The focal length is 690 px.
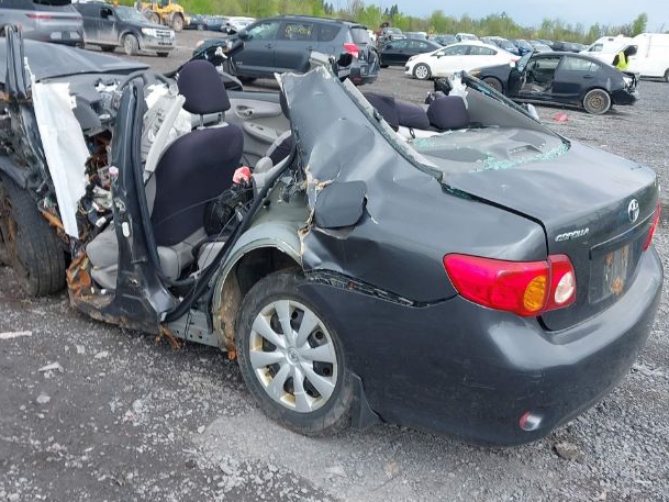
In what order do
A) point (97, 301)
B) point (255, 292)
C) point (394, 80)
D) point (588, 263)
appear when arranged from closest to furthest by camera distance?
1. point (588, 263)
2. point (255, 292)
3. point (97, 301)
4. point (394, 80)

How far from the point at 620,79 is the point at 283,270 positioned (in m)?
16.8

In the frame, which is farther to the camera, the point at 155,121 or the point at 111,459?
the point at 155,121

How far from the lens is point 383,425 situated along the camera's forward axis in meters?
3.18

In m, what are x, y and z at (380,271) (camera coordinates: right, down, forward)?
(0.17, 0.08, 2.52)

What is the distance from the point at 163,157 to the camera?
347cm

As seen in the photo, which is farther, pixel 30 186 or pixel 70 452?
pixel 30 186

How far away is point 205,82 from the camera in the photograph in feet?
11.5

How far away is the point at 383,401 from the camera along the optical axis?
105 inches

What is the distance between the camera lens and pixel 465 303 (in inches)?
93.0

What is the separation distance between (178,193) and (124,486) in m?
1.47

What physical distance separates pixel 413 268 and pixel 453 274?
0.15m

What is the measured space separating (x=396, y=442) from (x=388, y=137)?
134 cm

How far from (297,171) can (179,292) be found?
1.04m

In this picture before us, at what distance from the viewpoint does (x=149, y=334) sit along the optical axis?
3840 mm

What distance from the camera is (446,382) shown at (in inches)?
97.0

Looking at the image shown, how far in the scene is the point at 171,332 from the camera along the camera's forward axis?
3471 millimetres

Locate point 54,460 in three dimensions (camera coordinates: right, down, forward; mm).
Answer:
(-1129, 844, 2824)

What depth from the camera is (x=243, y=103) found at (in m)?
4.91

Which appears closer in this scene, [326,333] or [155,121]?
[326,333]

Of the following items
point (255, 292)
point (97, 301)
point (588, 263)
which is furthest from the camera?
point (97, 301)

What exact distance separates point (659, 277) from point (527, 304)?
3.82 feet

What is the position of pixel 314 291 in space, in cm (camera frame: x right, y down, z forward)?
(-8, 16, 272)
